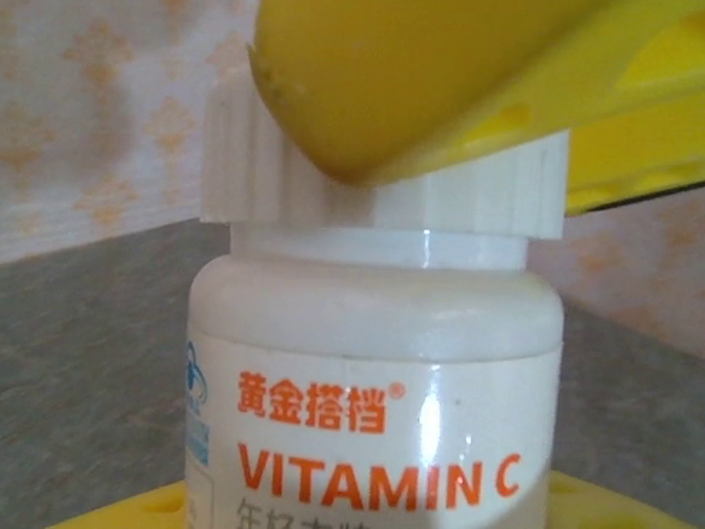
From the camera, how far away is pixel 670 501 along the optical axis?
1.106 feet

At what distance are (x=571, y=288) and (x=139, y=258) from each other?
0.471 meters

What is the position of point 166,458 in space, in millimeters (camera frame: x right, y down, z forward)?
(-101, 105, 299)

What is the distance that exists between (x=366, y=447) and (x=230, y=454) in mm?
14

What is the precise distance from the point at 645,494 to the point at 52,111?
1.658 ft

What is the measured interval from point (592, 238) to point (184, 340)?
455 mm

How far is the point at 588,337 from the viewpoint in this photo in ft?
1.696

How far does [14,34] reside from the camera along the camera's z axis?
406 millimetres

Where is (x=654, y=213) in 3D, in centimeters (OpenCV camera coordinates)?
(31.3, -5.3, 57.9)

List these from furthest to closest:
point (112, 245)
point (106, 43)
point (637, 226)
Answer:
point (637, 226)
point (112, 245)
point (106, 43)

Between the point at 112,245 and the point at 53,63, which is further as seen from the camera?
the point at 112,245

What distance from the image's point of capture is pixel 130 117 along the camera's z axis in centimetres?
50.4

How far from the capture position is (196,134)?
570 mm

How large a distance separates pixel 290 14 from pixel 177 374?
0.352 m

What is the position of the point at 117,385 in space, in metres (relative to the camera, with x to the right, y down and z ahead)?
(-0.146, 0.075, 0.345)

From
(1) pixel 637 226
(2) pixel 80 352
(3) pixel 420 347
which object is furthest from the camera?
(1) pixel 637 226

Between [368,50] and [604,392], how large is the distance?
1.492 feet

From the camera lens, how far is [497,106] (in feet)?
0.130

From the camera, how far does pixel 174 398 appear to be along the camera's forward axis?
34.3 centimetres

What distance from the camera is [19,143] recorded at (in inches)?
17.07

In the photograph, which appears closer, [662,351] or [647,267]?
[662,351]

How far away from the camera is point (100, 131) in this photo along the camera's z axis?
48.5 cm

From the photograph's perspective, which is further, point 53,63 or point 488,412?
point 53,63
